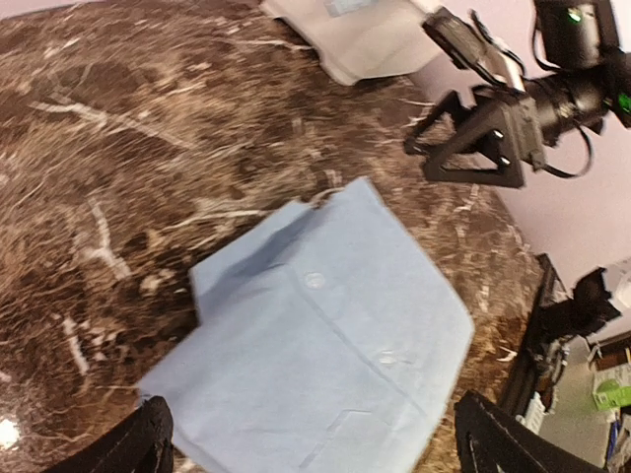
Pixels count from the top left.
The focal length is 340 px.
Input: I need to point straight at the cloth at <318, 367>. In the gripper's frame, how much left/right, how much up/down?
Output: It's 0.5 centimeters to the right and 8.1 centimeters down.
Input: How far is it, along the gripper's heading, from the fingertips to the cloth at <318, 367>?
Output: Something like 10.1 centimeters.
